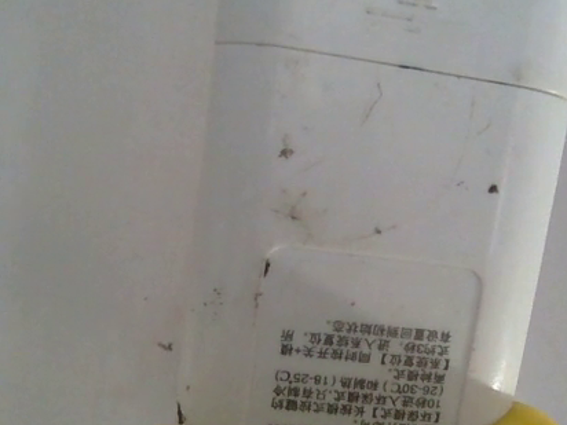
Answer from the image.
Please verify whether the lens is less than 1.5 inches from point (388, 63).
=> nope
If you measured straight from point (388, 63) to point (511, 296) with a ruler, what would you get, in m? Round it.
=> approximately 0.04 metres
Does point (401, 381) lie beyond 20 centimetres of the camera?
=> nope
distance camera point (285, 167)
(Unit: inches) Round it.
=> approximately 3 inches
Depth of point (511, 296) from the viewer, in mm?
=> approximately 76 millimetres
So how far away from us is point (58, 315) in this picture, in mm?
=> approximately 168 millimetres
